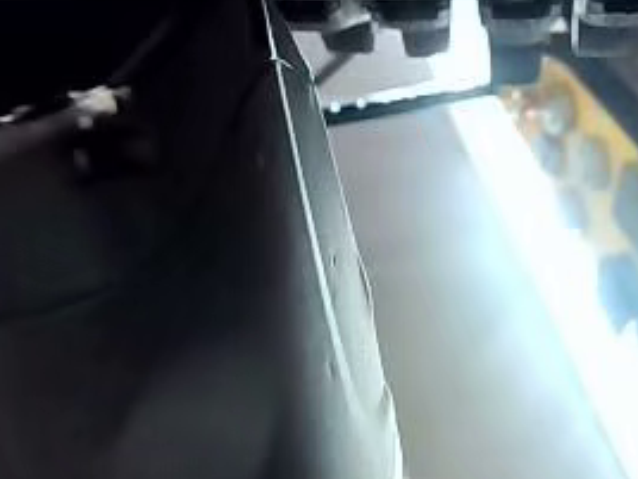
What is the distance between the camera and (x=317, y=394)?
75 millimetres

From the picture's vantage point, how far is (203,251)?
0.211 feet

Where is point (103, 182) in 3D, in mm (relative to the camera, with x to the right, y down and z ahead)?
(-16, -5, 57)

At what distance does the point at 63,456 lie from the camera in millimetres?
65

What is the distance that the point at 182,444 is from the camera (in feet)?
0.218

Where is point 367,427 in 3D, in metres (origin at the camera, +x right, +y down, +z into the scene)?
(0.006, 0.022, 0.091)

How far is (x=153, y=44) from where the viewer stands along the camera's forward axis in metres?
0.061

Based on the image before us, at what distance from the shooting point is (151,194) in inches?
2.36

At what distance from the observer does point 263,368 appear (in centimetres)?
6.9

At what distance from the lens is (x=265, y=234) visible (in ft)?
0.224

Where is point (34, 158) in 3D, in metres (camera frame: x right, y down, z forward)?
(-0.020, -0.006, 0.054)

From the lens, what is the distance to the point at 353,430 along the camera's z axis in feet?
0.272
